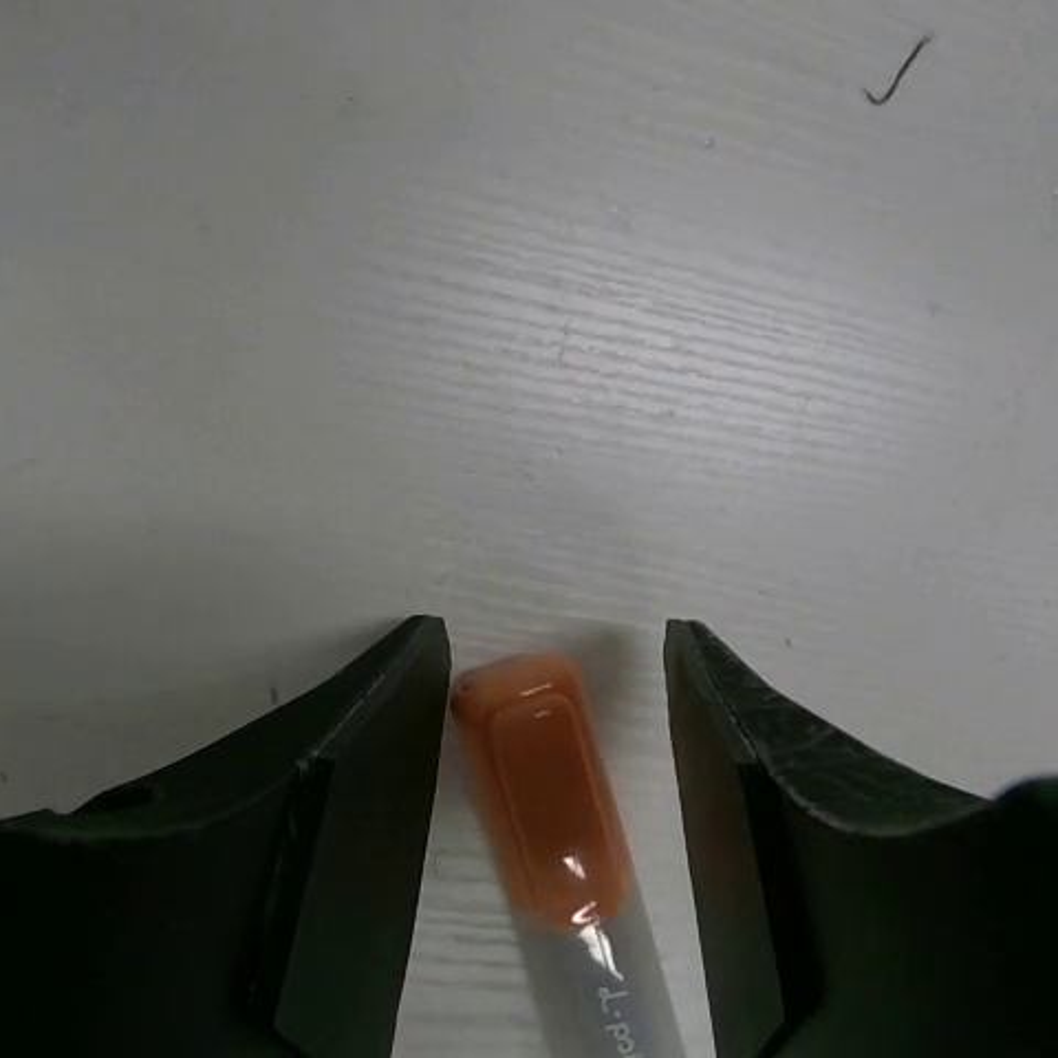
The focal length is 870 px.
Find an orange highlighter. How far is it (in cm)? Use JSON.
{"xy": [545, 799], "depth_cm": 14.9}
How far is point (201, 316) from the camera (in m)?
0.141
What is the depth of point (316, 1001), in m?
0.079
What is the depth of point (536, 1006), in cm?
16.1
